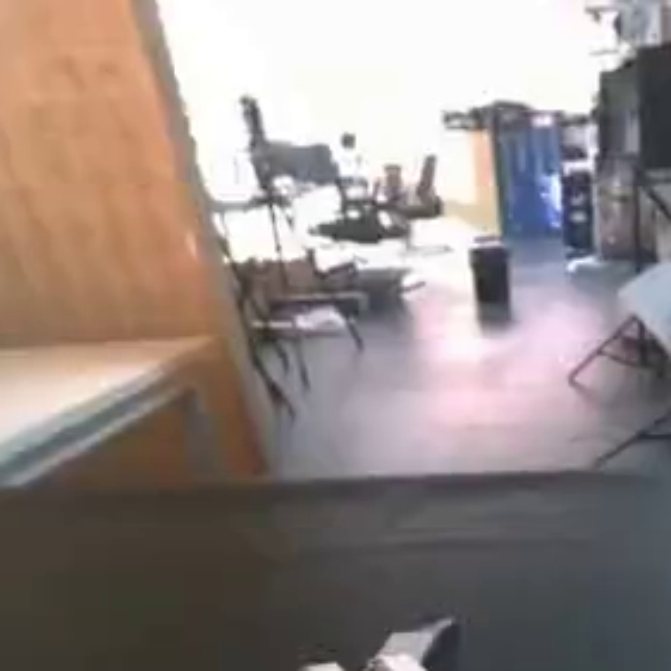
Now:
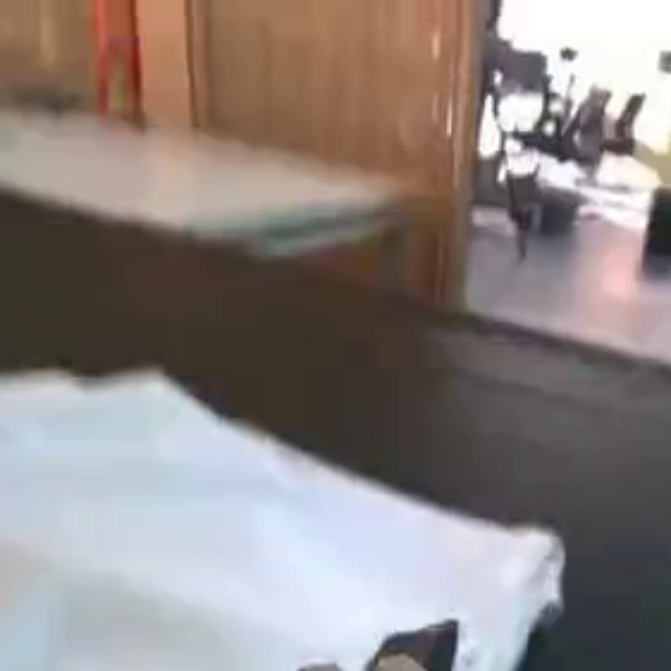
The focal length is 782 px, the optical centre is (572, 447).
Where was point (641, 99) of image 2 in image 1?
[434, 159]
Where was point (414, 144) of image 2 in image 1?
[182, 295]
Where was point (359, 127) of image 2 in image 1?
[125, 297]
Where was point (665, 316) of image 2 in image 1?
[512, 360]
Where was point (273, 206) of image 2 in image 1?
[37, 420]
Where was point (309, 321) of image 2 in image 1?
[69, 547]
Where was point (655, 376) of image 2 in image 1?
[410, 491]
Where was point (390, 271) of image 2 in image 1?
[193, 429]
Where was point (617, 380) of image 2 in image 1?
[372, 510]
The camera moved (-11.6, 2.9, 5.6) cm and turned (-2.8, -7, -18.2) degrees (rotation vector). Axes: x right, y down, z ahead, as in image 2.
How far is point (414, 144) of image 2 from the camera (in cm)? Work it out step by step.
In image 1: (182, 295)
Lens distortion: small
Without the rotation = (182, 295) rotated by (2.8, 7, 18.2) degrees = (358, 167)
Parallax in x = 358 − 414 = -56 px
Pixels from centre = 358 − 572 = -214 px
Depth = (focal length × move right − pixels from centre × move ahead) ÷ parallax = (782 × (-11.6) − (-214) × 5.6) ÷ (-56) = (-9071.2 − (-1198.4)) ÷ (-56) = -7872.8 ÷ (-56) = 140.6 cm
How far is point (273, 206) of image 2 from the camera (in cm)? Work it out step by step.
In image 1: (37, 420)
Lens distortion: too large to triangulate
Depth ≈ 91.0 cm
